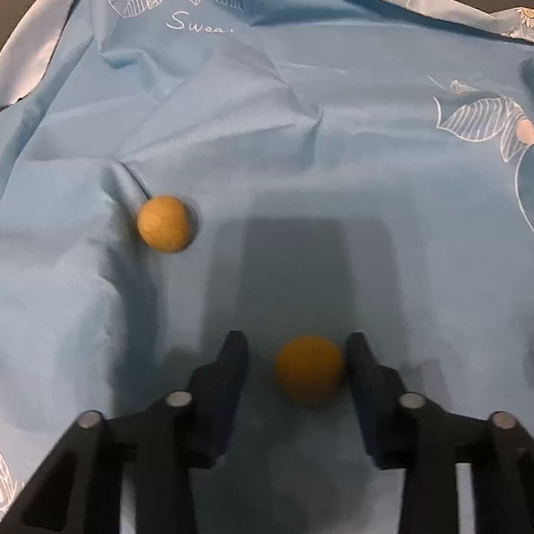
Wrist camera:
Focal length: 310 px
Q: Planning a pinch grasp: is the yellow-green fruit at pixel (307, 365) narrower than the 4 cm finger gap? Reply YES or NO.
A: YES
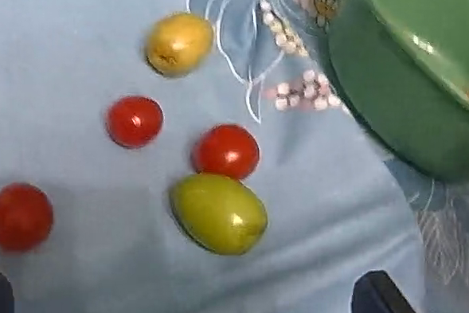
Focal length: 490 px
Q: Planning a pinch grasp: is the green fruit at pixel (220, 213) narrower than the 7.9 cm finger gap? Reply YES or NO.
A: YES
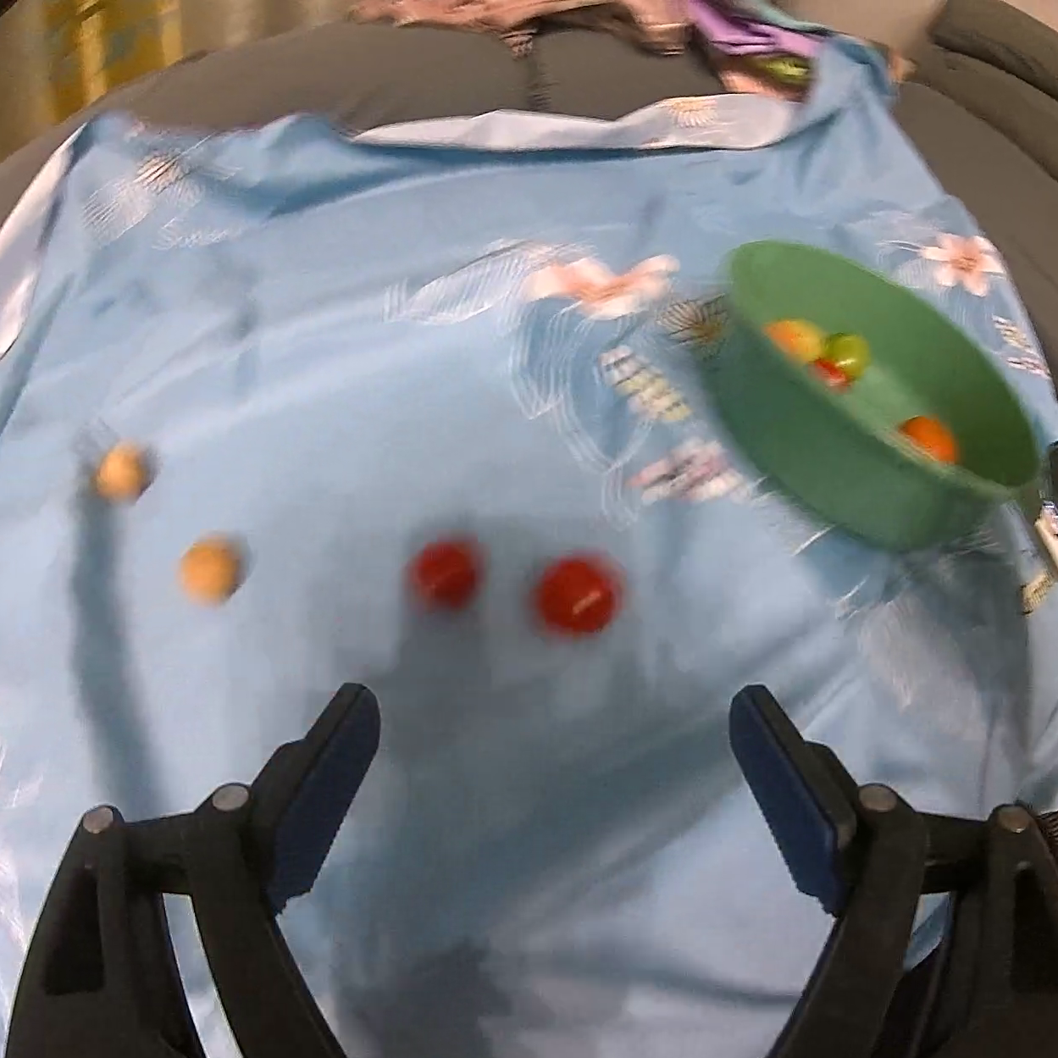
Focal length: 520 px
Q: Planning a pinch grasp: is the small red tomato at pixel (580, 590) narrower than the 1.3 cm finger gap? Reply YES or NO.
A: NO
